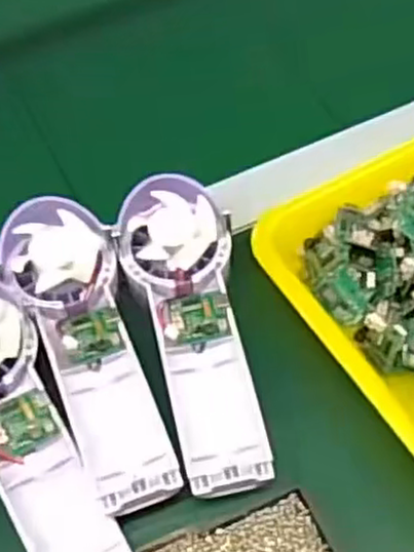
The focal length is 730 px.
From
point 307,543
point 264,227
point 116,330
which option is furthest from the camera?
point 264,227

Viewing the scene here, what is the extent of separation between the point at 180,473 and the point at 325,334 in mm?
106

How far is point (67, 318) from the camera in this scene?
1.314 feet

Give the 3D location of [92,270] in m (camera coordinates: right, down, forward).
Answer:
(-0.063, -0.003, 0.409)

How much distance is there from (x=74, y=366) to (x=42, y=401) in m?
0.024

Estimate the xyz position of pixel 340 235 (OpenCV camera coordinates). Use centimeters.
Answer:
(7.7, -2.3, 42.6)

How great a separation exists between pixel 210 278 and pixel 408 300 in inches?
4.32

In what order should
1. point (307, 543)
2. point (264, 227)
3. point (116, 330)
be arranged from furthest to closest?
1. point (264, 227)
2. point (116, 330)
3. point (307, 543)

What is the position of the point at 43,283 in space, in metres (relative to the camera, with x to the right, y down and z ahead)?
(-0.089, 0.004, 0.400)

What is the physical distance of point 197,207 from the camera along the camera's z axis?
0.417 meters

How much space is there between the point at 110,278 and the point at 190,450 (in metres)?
0.110

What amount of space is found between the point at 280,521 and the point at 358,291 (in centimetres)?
14.3

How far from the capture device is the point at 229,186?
0.488m

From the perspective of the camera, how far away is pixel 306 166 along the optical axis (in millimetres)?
496

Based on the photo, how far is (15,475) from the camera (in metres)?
0.361

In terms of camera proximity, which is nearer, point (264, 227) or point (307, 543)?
point (307, 543)

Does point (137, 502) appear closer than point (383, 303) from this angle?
Yes

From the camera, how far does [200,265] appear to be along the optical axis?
0.416 m

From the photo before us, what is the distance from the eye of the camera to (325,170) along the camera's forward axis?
0.496 m

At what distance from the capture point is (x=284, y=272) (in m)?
0.411

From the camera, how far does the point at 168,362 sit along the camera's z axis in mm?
385

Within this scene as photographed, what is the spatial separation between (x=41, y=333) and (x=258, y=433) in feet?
0.416
